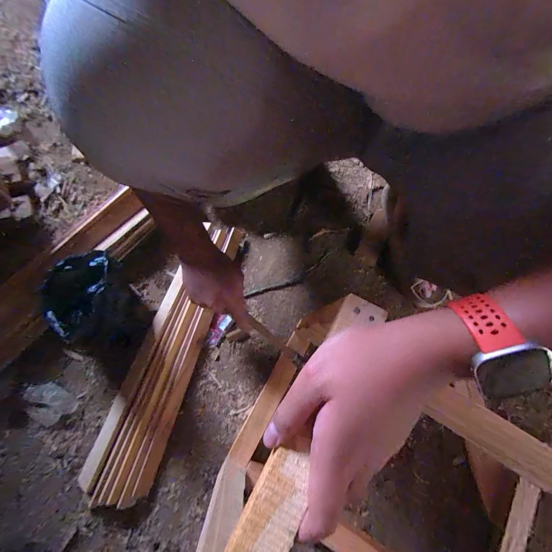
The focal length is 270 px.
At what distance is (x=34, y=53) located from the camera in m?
0.687

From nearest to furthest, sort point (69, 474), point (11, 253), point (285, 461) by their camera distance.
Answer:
point (285, 461) < point (69, 474) < point (11, 253)

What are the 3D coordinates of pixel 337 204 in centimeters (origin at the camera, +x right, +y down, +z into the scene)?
(14.7, -17.1, 64.5)

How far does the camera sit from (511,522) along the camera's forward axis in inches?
18.88

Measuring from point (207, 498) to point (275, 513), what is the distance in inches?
15.56

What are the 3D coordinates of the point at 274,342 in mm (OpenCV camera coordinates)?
(-3, 136, 549)

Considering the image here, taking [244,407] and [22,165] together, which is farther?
[22,165]

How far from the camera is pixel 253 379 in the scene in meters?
0.535

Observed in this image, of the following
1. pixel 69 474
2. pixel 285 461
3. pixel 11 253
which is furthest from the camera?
pixel 11 253

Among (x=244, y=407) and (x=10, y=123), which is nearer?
(x=244, y=407)

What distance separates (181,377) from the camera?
513 mm

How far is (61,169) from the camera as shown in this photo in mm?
607

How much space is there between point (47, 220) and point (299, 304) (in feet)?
1.872

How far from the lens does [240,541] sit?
18.7cm

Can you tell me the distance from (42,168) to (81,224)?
0.637 feet

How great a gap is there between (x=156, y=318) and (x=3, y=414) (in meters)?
0.307

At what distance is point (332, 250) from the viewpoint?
0.609 meters

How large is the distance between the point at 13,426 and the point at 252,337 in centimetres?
46.1

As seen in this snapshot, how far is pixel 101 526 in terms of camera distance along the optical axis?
461 millimetres

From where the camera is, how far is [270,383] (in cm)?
51.7

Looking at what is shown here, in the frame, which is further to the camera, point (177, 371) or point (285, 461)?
point (177, 371)

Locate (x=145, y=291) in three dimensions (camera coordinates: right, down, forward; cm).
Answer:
(-27.6, 3.3, 57.1)

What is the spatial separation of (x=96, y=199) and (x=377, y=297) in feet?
2.160
